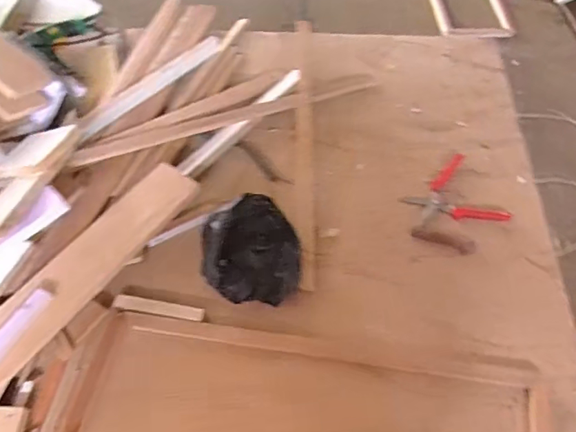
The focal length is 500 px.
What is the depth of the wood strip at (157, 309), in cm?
80.5
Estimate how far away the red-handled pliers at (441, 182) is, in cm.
86.9
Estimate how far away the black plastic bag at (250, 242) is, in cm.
80.8
